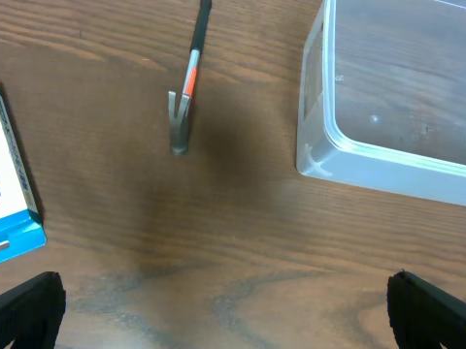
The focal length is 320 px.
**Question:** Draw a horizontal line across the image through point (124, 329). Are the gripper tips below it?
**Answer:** no

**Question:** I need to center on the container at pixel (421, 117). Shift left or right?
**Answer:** right

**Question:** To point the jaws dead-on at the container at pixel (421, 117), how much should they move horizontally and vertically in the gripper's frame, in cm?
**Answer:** right: 20.7 / down: 2.4

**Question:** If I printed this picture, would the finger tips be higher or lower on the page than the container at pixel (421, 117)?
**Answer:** lower

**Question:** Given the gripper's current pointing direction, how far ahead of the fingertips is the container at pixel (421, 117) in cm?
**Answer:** 27.2

